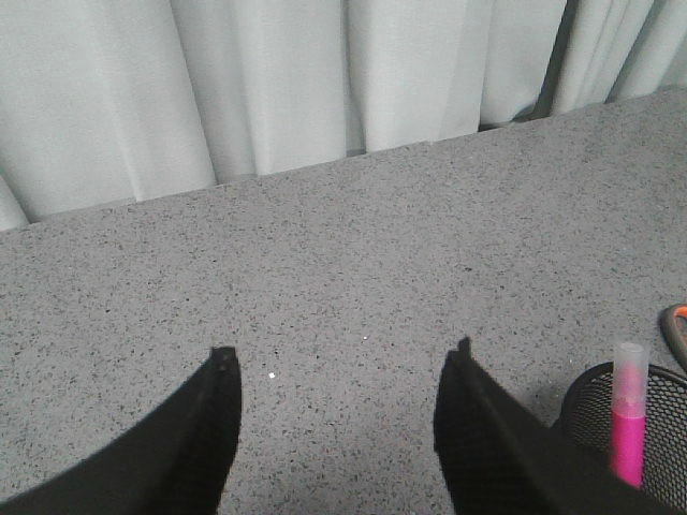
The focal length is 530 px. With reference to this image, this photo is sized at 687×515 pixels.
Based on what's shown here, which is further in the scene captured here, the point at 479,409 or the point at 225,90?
the point at 225,90

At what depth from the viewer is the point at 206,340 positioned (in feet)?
1.228

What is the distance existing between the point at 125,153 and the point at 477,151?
332 millimetres

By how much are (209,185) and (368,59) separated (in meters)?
0.181

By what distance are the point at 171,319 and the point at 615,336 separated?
1.076ft

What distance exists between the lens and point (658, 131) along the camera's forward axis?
0.582m

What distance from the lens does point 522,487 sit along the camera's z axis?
0.230 feet

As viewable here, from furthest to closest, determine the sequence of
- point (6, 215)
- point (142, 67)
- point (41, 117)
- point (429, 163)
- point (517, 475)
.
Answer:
point (429, 163) → point (6, 215) → point (41, 117) → point (142, 67) → point (517, 475)

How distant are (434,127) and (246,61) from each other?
20.9cm

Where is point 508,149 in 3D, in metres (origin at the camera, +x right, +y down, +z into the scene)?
(0.169, -0.089, 0.546)

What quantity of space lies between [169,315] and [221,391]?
1.033 ft

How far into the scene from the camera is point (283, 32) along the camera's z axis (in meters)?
0.401

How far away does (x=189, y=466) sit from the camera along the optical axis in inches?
2.94

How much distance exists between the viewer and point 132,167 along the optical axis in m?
0.428

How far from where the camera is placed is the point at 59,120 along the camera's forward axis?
1.324 feet

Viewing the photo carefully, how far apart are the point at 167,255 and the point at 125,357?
0.092m

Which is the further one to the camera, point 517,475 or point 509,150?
point 509,150

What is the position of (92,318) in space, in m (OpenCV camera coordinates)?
(-0.179, 0.059, 0.380)

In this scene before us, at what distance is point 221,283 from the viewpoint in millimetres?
409

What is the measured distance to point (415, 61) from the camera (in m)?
0.470

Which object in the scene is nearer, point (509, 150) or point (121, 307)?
point (121, 307)

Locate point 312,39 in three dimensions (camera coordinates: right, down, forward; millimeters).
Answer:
(-25, -156, 422)

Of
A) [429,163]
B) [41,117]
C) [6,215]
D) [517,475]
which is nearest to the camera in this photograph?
[517,475]
